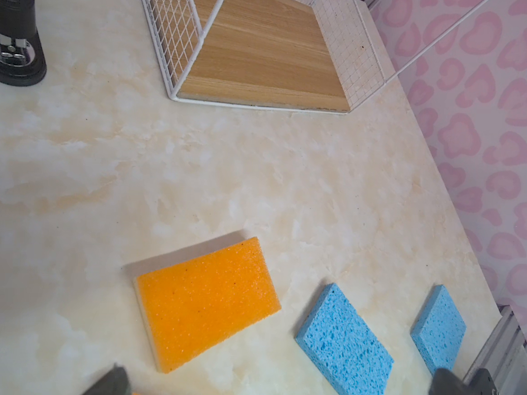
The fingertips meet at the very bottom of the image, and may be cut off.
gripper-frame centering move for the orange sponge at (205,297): Left: 6 centimetres; down: 8 centimetres.
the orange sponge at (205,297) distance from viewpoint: 25 centimetres.
